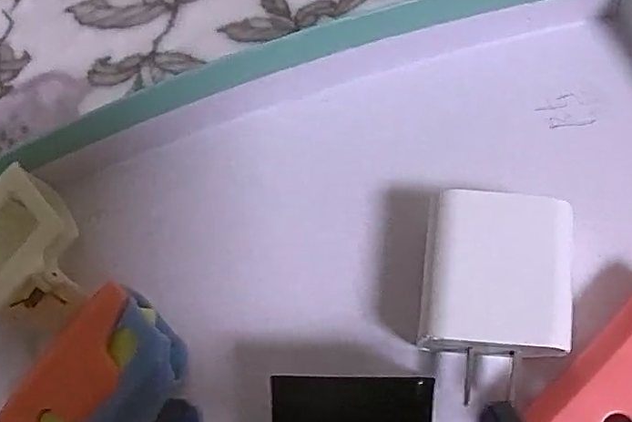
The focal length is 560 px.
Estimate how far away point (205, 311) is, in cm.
17.8
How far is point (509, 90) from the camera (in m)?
0.185
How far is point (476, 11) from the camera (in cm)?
17.7
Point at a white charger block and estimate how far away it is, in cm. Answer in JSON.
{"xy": [496, 283], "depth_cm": 14.1}
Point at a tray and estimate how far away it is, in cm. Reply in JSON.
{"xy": [259, 190], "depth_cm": 18.8}
